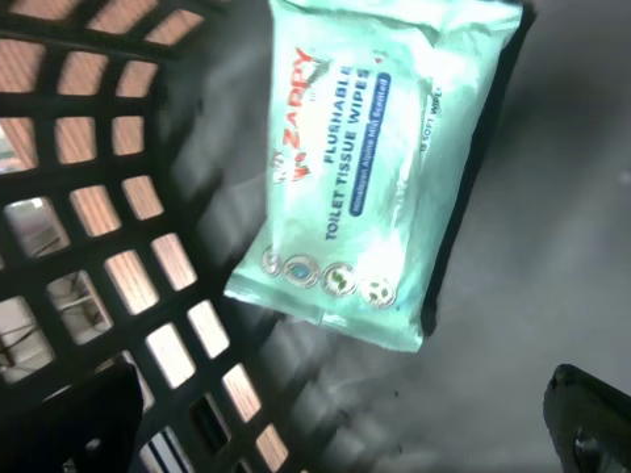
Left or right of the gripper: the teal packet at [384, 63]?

right

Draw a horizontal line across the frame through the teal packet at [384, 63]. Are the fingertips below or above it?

below

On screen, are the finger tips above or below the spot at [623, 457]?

above

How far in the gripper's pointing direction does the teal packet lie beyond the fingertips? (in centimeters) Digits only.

7.7

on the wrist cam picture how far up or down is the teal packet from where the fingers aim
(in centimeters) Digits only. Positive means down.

-6.2

